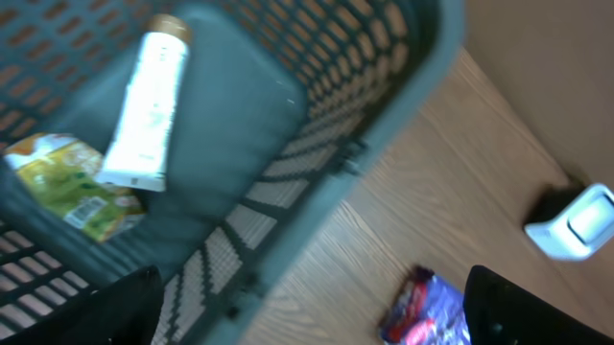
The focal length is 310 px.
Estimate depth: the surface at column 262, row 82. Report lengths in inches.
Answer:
17.2in
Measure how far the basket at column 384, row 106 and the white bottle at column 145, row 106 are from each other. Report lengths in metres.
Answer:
0.282m
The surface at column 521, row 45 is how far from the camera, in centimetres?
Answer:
52.4cm
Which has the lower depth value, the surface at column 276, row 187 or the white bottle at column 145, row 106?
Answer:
The surface at column 276, row 187
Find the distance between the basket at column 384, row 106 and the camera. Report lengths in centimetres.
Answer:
20.7cm
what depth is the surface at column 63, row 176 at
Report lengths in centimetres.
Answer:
32.5cm
